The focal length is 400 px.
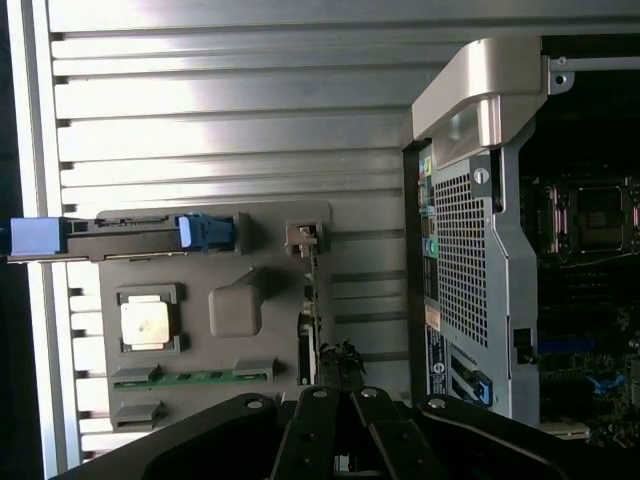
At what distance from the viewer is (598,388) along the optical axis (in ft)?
1.176

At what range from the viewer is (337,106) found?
372 mm

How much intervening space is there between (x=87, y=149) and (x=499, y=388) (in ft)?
1.292

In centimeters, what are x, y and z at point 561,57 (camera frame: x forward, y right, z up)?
(21.0, 13.1, 10.1)

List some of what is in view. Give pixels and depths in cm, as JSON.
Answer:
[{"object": "gpu", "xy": [310, 330], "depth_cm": 30.0}]

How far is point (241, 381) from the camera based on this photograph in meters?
0.345

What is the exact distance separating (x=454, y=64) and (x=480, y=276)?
12.9 centimetres

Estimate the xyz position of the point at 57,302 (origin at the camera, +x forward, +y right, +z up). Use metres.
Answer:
(0.370, -0.249, -0.055)

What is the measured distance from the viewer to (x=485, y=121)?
218 mm

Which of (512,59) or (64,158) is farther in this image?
(64,158)

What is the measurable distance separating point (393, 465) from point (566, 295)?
362mm

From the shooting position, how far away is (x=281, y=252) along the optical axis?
373 mm

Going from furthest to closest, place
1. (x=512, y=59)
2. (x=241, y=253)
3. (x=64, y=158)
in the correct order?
(x=64, y=158)
(x=241, y=253)
(x=512, y=59)

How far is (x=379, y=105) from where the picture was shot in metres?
0.373

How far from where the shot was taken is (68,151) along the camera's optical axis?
0.368m

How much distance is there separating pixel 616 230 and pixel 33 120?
0.554m

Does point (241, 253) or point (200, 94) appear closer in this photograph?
point (241, 253)

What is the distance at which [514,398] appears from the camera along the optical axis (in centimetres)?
21.5
